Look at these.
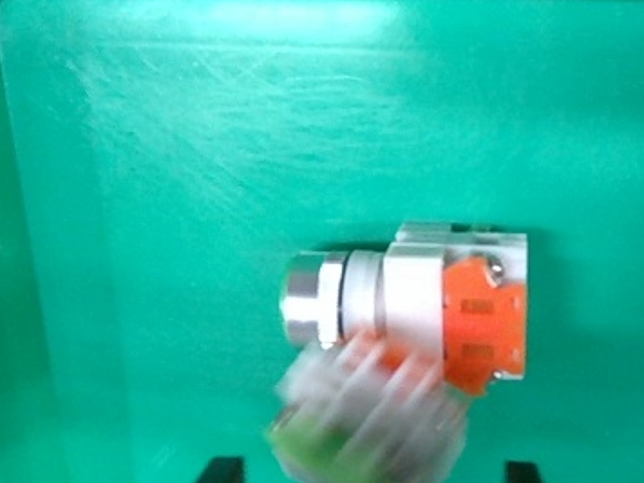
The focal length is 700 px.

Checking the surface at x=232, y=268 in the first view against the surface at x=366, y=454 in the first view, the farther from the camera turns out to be the surface at x=232, y=268 in the first view.
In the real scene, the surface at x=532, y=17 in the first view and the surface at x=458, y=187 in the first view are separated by 4.7 centimetres, point to point.
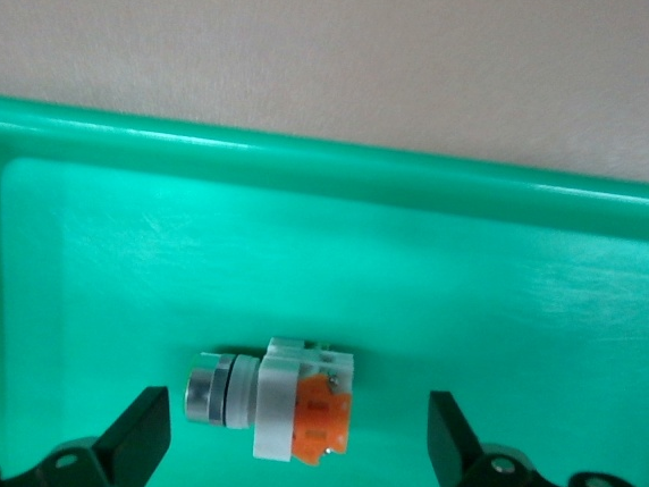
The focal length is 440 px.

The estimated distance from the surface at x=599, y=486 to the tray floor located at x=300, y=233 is 12.1 centimetres.
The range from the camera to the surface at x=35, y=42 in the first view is 20.5 centimetres.
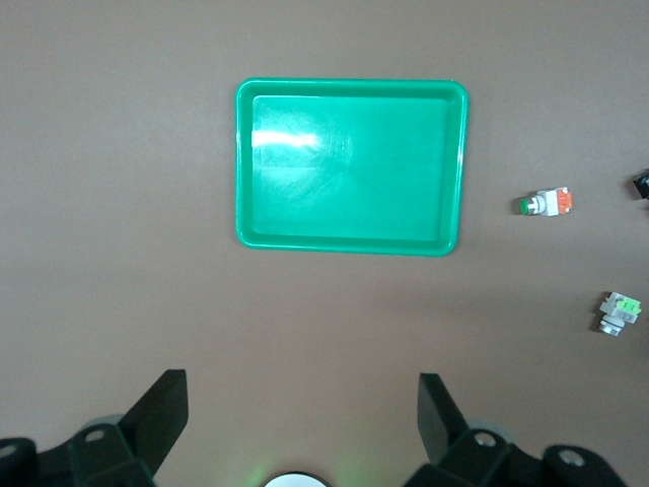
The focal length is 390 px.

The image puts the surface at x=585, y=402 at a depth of 64.2 centimetres.
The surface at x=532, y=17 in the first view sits 16.9 centimetres from the camera.
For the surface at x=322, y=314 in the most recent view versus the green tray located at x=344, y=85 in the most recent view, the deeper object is the surface at x=322, y=314 in the most recent view.
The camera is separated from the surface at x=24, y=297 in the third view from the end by 22.8 centimetres.
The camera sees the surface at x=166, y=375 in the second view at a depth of 18.8 centimetres.
